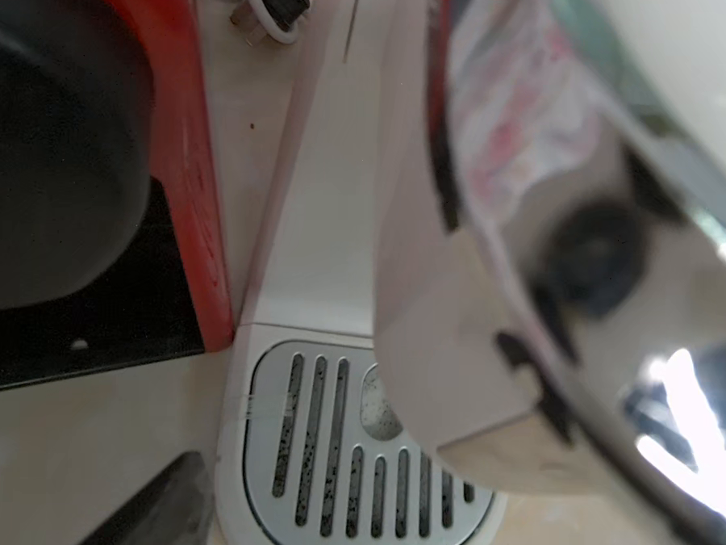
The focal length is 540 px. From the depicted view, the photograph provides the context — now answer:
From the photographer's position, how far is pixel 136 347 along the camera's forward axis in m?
0.245

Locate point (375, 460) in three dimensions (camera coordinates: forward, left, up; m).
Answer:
(0.240, -0.008, -0.070)

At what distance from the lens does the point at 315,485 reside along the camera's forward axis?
0.234 m

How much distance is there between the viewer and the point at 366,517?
0.767 ft

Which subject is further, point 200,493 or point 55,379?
point 55,379

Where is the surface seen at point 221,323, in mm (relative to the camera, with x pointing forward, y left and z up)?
(231, 51, -16)

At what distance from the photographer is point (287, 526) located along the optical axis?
0.227 meters

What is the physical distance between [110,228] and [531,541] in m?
0.218

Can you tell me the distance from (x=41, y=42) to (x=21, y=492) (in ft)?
0.603

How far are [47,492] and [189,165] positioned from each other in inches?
5.49

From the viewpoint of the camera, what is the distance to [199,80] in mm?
118

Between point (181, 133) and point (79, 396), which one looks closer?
point (181, 133)

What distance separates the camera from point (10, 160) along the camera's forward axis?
0.295ft

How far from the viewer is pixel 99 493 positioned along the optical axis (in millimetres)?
227

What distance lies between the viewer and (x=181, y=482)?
0.098 m

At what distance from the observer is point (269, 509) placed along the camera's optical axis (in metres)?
0.228

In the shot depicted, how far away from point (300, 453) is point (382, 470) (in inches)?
1.34

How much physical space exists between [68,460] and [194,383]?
0.143 ft

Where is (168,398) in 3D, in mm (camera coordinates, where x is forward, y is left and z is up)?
(242, 71, -43)

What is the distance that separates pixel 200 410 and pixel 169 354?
0.024m
